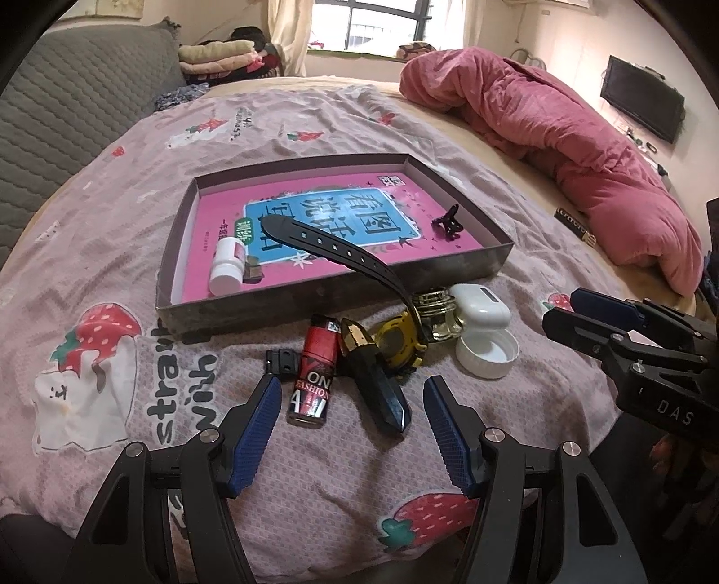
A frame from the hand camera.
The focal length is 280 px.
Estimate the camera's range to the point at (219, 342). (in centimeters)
18.3 cm.
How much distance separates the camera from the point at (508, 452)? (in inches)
2.5 in.
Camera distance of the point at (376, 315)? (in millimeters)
211 mm.
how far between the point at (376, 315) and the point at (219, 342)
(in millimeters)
119 mm.
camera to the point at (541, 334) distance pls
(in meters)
0.221 m.
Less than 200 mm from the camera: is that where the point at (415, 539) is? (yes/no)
Yes.
